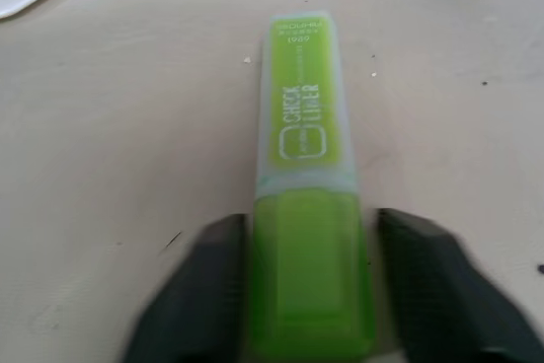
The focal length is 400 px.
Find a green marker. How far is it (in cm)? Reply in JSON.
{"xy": [311, 282], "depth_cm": 7.8}
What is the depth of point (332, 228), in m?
0.084
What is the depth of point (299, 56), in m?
0.119
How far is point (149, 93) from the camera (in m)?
0.145
